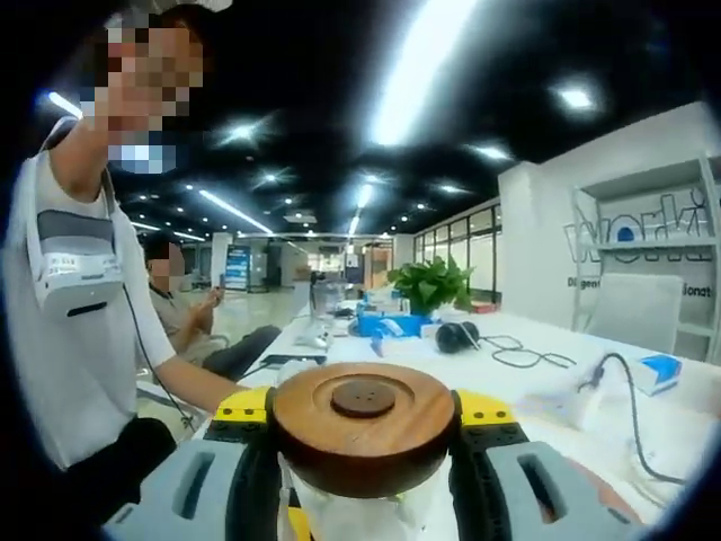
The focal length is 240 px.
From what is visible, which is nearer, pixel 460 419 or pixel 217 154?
pixel 460 419

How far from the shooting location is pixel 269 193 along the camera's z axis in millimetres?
4199

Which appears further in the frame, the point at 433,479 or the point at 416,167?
the point at 416,167

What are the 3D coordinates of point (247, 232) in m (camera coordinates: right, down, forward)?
(-2.982, -1.091, 5.117)

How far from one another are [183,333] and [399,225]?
5.178 meters

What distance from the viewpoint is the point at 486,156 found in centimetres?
277.8

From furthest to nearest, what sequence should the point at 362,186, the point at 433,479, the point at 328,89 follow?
the point at 362,186
the point at 328,89
the point at 433,479

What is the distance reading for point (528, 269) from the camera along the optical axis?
2.605m

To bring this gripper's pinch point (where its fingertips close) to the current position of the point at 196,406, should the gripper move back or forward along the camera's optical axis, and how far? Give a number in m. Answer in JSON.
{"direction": "forward", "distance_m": 0.142}

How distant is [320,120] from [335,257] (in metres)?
3.418

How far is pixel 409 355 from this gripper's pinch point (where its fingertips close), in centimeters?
54.6

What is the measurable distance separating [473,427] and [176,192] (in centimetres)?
571.1

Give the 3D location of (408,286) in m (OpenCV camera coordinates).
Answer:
(0.142, 0.034, 0.914)

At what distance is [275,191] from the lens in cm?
412.5

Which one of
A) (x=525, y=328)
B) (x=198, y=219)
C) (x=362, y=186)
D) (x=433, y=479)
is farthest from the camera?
(x=198, y=219)

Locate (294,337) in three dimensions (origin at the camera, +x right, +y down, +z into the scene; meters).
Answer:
(-0.261, 0.202, 0.767)

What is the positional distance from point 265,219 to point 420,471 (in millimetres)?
5875

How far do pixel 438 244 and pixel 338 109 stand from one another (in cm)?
426.3

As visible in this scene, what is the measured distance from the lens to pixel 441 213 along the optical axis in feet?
17.503

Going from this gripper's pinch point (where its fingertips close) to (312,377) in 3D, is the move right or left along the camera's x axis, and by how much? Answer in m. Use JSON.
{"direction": "left", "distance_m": 0.038}

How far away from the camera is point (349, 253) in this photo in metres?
5.393

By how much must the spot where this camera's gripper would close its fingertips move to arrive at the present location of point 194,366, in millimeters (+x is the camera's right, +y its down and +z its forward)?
(-307, 93, 170)

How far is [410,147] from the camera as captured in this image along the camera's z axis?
2.836m

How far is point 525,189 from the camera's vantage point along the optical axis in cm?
255.6

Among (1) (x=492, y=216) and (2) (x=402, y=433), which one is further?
(1) (x=492, y=216)

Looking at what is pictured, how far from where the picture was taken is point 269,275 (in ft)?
16.777

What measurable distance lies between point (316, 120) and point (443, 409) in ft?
9.707
